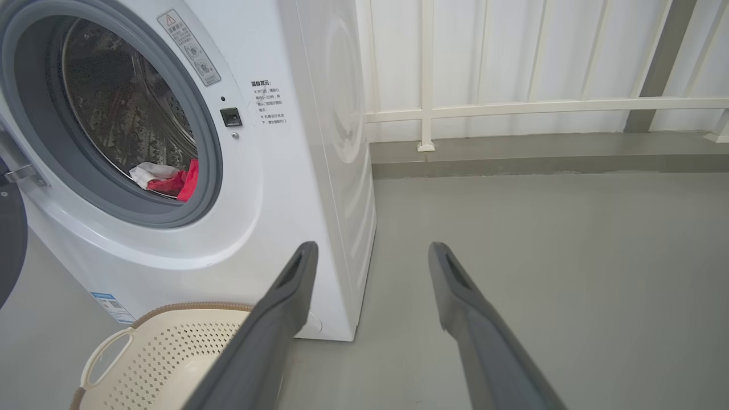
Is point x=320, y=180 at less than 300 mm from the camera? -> no
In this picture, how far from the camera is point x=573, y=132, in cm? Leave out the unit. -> 121.2
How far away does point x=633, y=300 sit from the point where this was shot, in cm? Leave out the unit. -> 58.3
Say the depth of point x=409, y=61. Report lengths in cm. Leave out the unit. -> 111.4
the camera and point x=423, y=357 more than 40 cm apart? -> yes
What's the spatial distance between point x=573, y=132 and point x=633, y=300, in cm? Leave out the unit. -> 92.6
